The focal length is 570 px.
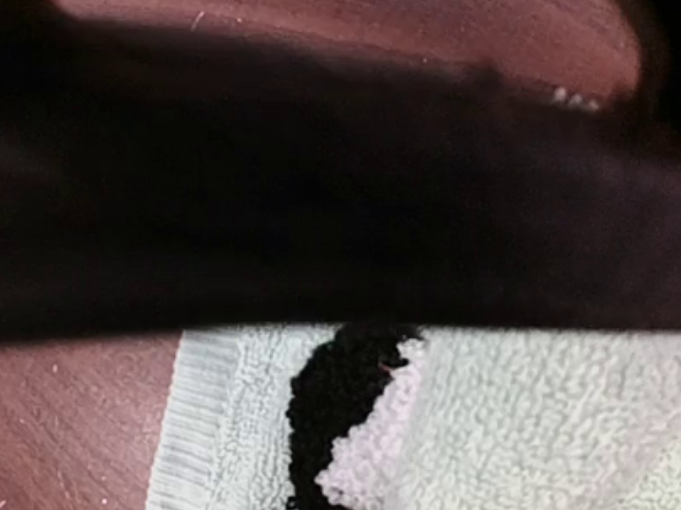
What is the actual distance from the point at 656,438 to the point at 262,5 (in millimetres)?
145

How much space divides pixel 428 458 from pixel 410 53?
10.0cm

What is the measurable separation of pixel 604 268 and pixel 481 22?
0.121 metres

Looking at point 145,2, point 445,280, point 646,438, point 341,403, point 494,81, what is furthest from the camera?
point 145,2

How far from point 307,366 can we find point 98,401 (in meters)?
0.074

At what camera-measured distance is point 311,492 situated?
0.097 meters

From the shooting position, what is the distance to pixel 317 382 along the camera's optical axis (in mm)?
102

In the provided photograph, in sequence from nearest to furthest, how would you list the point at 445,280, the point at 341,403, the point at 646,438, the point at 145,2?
1. the point at 445,280
2. the point at 646,438
3. the point at 341,403
4. the point at 145,2

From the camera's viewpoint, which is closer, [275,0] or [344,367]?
[344,367]

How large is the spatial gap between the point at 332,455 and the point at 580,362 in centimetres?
5.2

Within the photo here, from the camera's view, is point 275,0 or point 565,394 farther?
point 275,0

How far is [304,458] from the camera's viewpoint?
0.099 meters

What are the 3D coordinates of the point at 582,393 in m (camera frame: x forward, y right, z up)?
(0.061, 0.028, -0.016)

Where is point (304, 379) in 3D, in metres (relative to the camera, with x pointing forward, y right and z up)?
(0.104, -0.007, -0.023)

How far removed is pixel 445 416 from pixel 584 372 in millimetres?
19

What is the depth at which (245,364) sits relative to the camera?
11.2 cm

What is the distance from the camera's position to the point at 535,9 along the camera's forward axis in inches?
5.01

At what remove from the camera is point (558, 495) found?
0.064 m

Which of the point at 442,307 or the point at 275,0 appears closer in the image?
the point at 442,307

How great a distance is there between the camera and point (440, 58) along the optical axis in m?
0.132

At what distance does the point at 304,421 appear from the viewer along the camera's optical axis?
0.333 feet

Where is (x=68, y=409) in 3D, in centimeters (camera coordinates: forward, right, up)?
(14.6, -7.8, -4.3)

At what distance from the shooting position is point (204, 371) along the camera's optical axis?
0.378ft
